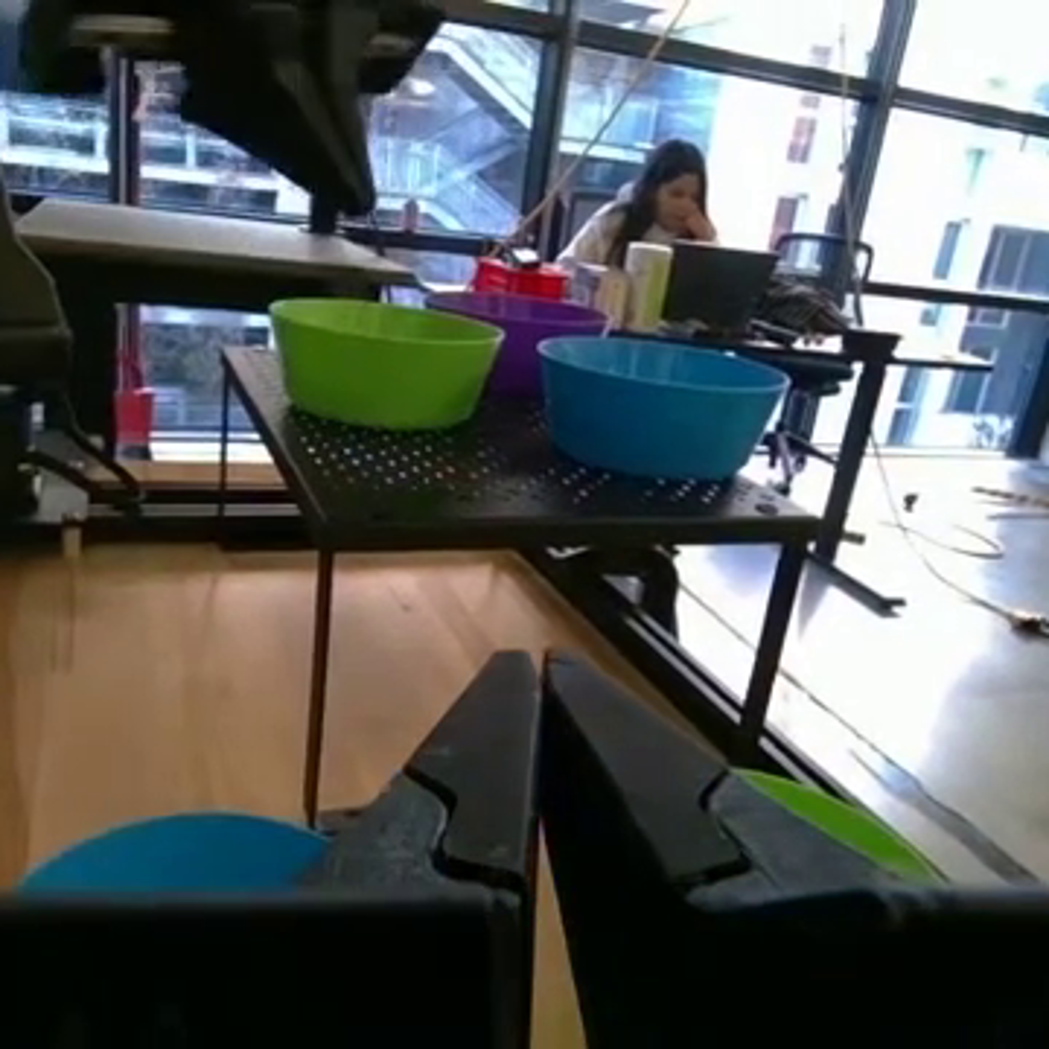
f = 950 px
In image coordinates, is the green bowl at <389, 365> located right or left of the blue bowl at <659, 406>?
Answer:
left
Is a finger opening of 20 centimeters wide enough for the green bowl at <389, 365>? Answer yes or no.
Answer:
yes
